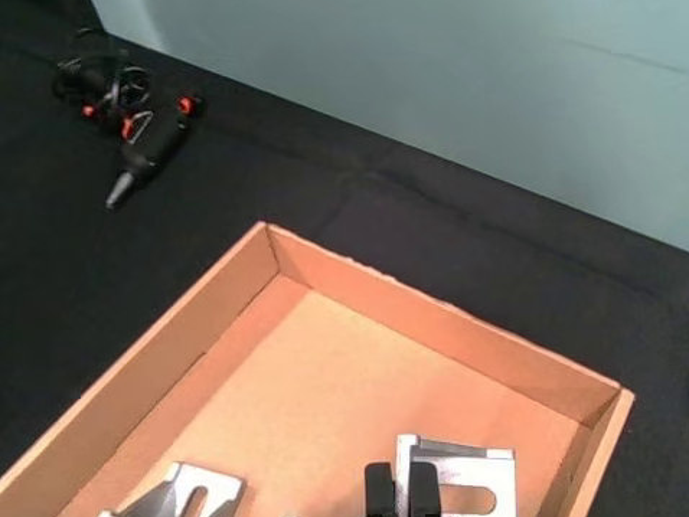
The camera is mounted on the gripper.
(1) Which is the more distant of the surface at [218, 393] and the surface at [229, 130]? Return JSON.
Solution: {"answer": "surface at [229, 130]"}
(2) Say the depth of the surface at [209, 494]. (Unit: centimeters) Roughly is fine. Return JSON.
Solution: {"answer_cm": 25}
(3) whether the surface at [162, 36] is farther from the viewer than the surface at [353, 167]
Return JSON.
Solution: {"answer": true}
(4) is the surface at [646, 480] further away than 20 centimeters from cam
Return JSON.
Solution: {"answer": true}
